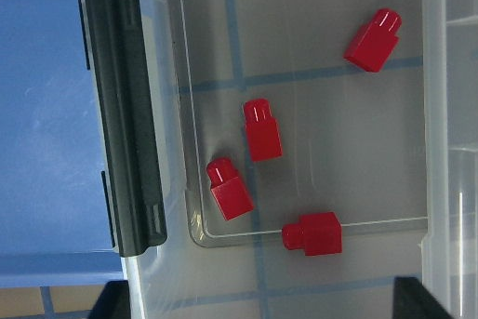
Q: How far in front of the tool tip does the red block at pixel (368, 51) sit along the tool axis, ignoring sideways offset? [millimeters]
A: 251 mm
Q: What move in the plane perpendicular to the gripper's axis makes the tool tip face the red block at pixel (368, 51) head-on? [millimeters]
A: right 117 mm and up 105 mm
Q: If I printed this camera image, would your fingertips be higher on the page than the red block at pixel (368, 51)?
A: no
